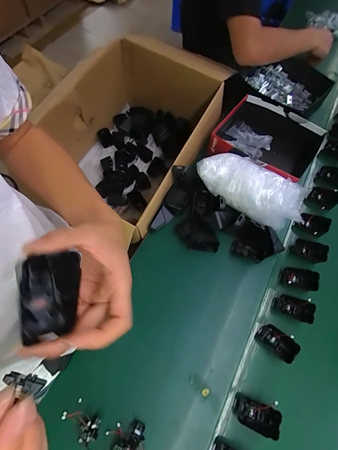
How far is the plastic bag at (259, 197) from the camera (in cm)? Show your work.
Edge pixels: (196, 164), (301, 218)
Physical size ≈ 27.5 cm
Size in the image = √((301 − 196)² + (218 − 164)²) = 118 px
Focal length ≈ 240 px
Depth = focal length × physical size / size in the image = 240 × 27.5 / 118 = 55.9 cm
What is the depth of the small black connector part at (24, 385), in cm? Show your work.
Edge pixels: (2, 379), (45, 384)
Physical size ≈ 2.6 cm
Size in the image = √((45 − 2)² + (384 − 379)²) = 43 px
Depth = focal length × physical size / size in the image = 240 × 2.6 / 43 = 14.5 cm
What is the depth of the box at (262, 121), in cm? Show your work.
Edge pixels: (219, 123), (316, 154)
Physical size ≈ 28.1 cm
Size in the image = √((316 − 219)² + (154 − 123)²) = 102 px
Depth = focal length × physical size / size in the image = 240 × 28.1 / 102 = 66.1 cm
